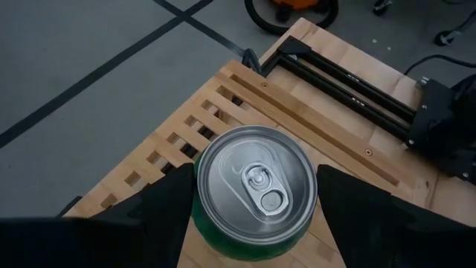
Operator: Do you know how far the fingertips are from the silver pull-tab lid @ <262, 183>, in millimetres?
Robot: 6
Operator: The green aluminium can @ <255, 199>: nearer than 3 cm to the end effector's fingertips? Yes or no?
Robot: Yes.
